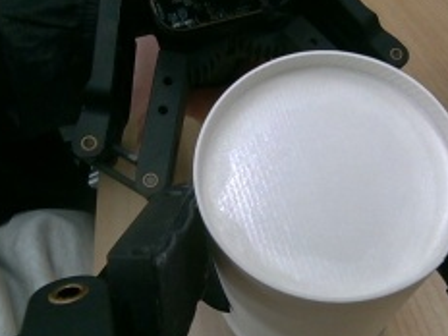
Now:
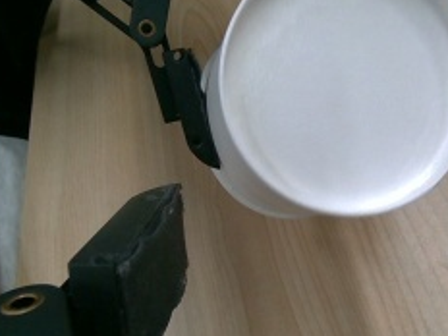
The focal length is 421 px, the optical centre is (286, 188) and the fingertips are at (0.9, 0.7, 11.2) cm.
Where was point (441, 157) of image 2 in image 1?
[440, 241]
